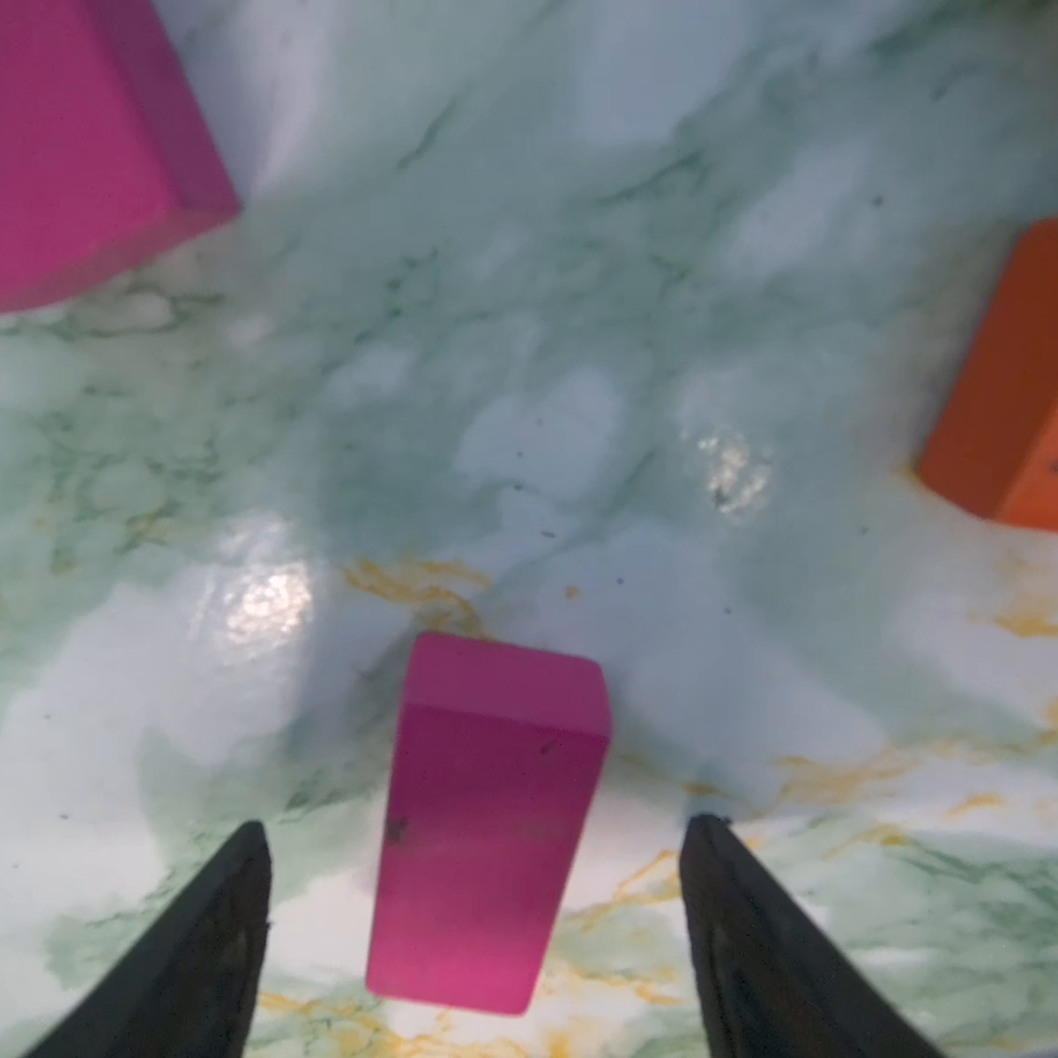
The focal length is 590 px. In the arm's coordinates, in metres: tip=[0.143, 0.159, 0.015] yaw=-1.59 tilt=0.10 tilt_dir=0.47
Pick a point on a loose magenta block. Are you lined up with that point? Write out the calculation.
Loose magenta block: at (487, 733)
Spot straight below the gripper: (463, 854)
Gap right in the image ≈ 0.003 m
Gap up in the image ≈ 0.028 m
Image right, in the arm's axes = (cos(yaw), sin(yaw)) = (cos(-1.59), sin(-1.59)) = (-0.019, -1.000)
Image up, in the arm's axes = (-sin(yaw), cos(yaw)) = (1.000, -0.019)
Move = gap right * image right + gap up * image up = 0.003 * (-0.019, -1.000) + 0.028 * (1.000, -0.019) = (0.028, -0.004) m
Goal = tip + move = (0.143, 0.159) + (0.028, -0.004) = (0.171, 0.155) m
Distance to move = sqrt(0.028^2 + (-0.004)^2) = 0.028 m
Lined up (within 0.02 m)? 0.028 >= 0.02, so no
